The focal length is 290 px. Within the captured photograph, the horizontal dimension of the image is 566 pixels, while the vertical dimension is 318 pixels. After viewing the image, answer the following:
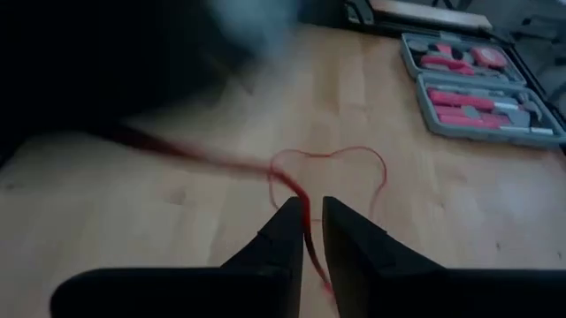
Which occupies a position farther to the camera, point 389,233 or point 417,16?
point 417,16

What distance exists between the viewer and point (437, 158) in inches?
15.26

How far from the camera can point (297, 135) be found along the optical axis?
0.386m

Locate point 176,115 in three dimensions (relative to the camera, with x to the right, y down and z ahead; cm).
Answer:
(-14.6, -6.1, 38.4)

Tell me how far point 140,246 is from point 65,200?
9.9 cm

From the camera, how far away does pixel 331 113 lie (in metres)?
0.419

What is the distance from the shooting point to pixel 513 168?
1.288 ft

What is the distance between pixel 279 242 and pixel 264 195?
0.257m

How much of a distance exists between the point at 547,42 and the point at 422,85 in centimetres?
282.0

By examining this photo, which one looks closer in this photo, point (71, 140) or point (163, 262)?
point (163, 262)

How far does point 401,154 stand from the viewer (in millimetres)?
386

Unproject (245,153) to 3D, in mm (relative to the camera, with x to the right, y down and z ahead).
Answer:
(-50, -9, 357)

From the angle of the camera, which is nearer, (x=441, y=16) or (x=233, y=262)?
(x=233, y=262)

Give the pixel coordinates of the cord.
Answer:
[320, 155]

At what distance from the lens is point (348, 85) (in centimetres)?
46.5

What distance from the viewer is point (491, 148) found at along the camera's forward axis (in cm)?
41.1

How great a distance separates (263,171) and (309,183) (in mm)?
56

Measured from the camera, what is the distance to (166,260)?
26.9 centimetres

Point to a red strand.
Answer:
[304,212]
